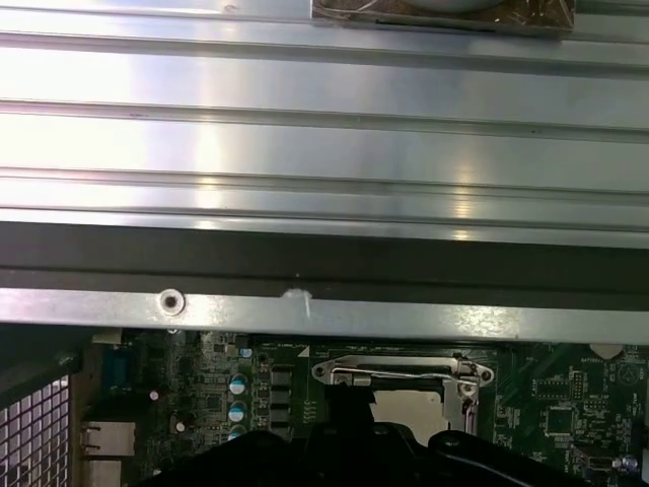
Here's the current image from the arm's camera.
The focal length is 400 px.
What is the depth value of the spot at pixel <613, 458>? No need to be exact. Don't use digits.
Twenty-two centimetres.
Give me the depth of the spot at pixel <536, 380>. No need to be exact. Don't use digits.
Twenty-three centimetres.
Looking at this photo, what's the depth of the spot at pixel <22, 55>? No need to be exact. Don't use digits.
Twenty-three centimetres.
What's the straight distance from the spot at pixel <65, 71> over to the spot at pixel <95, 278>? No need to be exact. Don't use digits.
Twenty-two centimetres.
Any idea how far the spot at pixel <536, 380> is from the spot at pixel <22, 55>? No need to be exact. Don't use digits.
Thirty-five centimetres.
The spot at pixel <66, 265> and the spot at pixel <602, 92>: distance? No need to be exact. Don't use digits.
Thirty centimetres.
